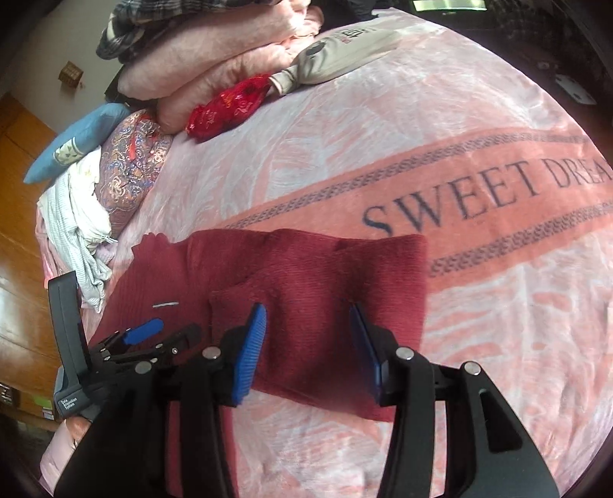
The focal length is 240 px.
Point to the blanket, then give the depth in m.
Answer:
[383, 134], 0.243 m

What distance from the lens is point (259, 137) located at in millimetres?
369

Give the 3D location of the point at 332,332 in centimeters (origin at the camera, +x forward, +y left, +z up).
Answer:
(17.3, -2.0, -6.4)

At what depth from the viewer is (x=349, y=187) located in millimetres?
238

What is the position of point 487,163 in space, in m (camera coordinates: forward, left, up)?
(0.170, -0.177, 0.084)

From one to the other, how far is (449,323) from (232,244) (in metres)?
0.242

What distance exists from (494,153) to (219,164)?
43.1cm

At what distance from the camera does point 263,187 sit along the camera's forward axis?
11.97 inches

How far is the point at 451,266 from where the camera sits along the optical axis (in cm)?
16.2

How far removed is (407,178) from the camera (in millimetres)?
209

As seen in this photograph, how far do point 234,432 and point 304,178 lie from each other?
0.988 ft

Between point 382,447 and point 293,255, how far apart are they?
186 mm

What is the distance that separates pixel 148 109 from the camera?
582 mm

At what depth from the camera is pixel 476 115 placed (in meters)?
0.191

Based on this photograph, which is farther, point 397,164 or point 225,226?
point 225,226

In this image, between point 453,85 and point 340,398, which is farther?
point 453,85

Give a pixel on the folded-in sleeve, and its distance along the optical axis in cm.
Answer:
(345, 292), 18.2 cm

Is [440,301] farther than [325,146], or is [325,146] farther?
[325,146]

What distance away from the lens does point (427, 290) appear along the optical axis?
0.166 meters
